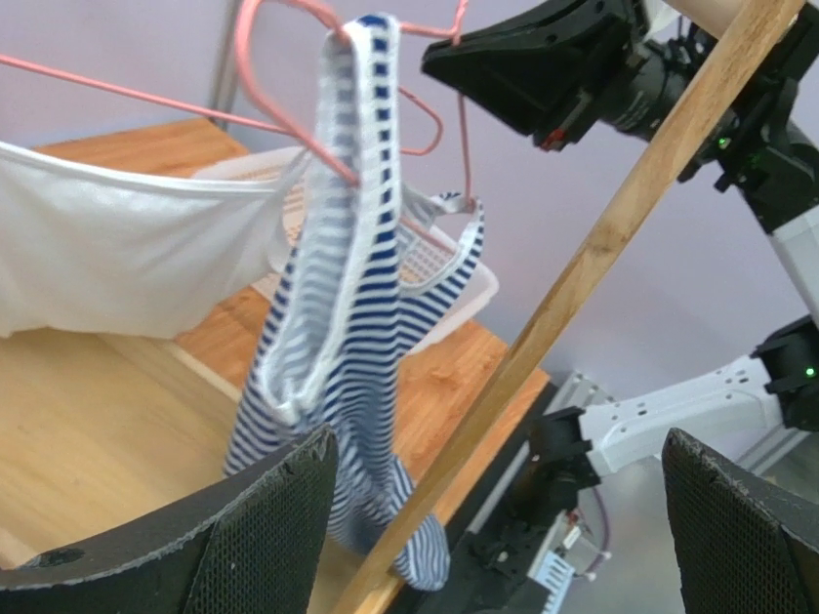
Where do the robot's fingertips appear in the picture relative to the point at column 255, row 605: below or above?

above

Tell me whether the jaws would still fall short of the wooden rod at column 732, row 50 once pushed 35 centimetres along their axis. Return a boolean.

false

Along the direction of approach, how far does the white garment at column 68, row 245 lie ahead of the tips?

roughly 25.0 centimetres

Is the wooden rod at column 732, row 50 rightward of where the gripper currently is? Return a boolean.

true

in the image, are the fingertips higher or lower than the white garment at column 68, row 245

lower

